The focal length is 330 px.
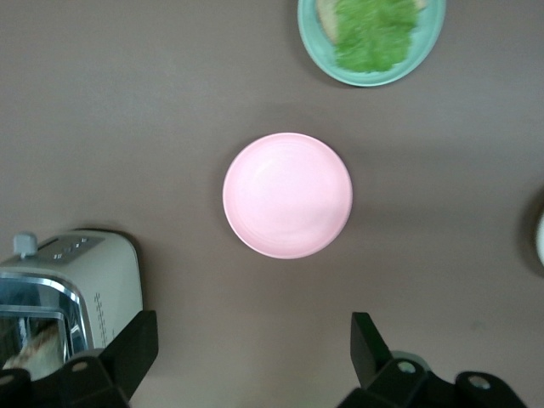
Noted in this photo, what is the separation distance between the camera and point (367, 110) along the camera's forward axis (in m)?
0.51

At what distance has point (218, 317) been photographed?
1.944 ft

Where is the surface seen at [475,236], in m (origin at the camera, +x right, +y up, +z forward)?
(0.341, -0.049, 0.555)

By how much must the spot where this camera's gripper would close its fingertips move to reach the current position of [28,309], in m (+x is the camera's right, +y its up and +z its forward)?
(-0.283, -0.060, 0.225)

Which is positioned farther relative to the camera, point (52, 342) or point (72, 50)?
point (72, 50)

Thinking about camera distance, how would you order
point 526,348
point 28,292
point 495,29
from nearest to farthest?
point 28,292 → point 495,29 → point 526,348

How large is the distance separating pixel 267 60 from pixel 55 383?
0.48 m

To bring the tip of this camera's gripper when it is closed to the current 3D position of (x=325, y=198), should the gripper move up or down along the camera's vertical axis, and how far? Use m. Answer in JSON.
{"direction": "up", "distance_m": 0.077}

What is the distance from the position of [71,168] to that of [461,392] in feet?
1.93

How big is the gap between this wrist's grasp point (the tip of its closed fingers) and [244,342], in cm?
48.1

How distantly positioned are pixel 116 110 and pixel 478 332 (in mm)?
732

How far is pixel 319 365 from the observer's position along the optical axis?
2.023 ft

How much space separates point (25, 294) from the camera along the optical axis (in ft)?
1.26

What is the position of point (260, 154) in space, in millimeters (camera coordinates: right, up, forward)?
(-22, 83, 514)

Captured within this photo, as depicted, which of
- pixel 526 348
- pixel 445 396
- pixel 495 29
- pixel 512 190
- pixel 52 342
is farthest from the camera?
pixel 526 348

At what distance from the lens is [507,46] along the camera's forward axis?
0.48 meters

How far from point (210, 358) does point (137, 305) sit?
0.17 m

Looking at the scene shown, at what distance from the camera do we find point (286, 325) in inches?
23.48

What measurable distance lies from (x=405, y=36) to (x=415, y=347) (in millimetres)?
528

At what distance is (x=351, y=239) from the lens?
21.92 inches

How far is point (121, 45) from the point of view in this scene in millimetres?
482

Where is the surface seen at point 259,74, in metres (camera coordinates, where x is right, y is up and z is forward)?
(-0.022, 0.200, 0.493)

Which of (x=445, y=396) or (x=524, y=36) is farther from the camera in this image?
(x=524, y=36)

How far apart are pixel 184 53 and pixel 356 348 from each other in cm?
47.9

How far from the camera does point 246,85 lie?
0.50m

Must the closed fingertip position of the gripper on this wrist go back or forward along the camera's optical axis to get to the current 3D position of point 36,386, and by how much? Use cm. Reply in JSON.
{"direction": "back", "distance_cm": 6.1}
